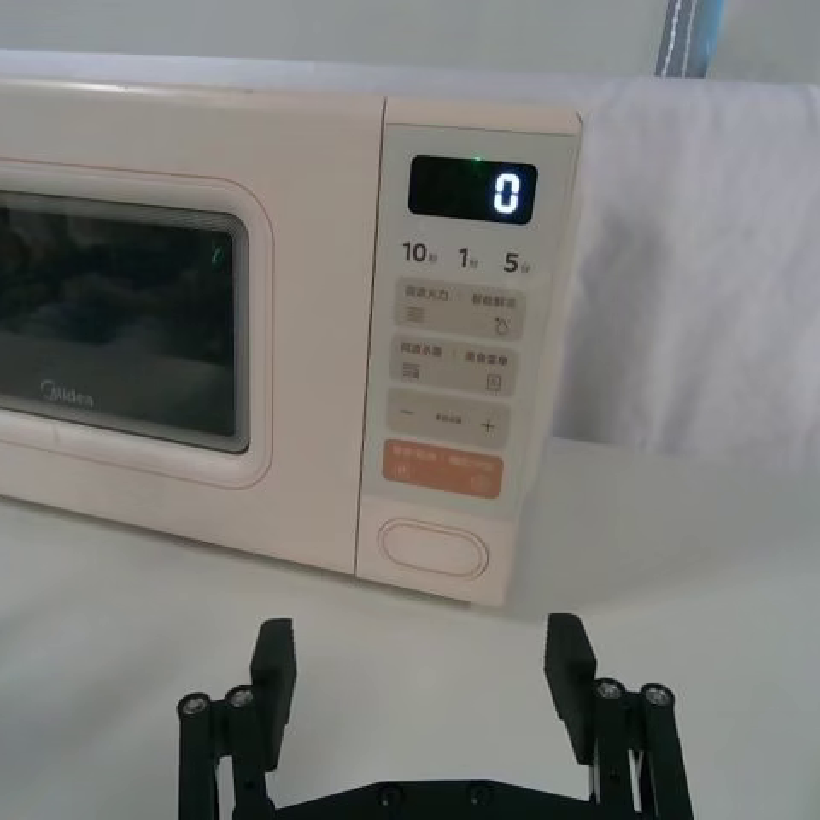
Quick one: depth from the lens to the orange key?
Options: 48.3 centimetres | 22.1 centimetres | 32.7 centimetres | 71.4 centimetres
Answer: 32.7 centimetres
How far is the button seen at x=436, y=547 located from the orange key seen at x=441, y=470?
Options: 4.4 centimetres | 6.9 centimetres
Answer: 4.4 centimetres
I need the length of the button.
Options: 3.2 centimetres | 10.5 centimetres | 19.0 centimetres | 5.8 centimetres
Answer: 5.8 centimetres
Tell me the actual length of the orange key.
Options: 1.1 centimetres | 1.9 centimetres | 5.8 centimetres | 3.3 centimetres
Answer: 5.8 centimetres
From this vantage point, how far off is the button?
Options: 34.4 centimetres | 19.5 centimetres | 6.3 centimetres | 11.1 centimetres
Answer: 34.4 centimetres
